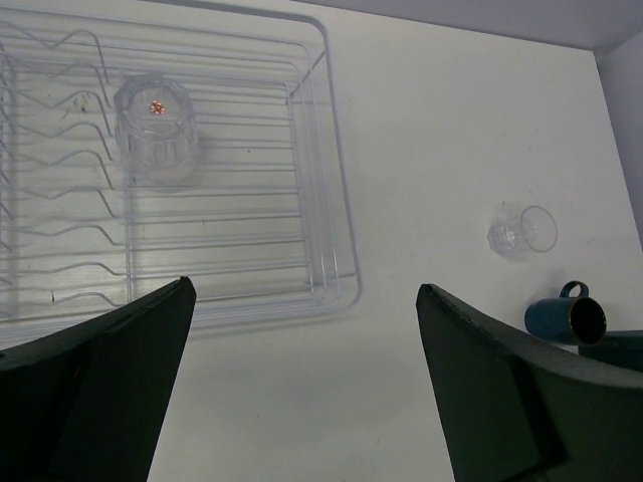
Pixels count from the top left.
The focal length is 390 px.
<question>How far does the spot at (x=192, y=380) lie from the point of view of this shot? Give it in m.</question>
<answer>0.41 metres</answer>
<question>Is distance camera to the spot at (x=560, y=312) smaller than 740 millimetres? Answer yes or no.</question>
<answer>Yes</answer>
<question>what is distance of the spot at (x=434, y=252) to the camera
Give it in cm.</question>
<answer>54 centimetres</answer>
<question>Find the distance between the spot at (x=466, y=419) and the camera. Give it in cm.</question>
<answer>10 centimetres</answer>
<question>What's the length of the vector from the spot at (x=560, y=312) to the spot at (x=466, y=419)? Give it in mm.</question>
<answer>494 millimetres</answer>
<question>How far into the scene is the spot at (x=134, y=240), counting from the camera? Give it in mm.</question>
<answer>421 millimetres</answer>
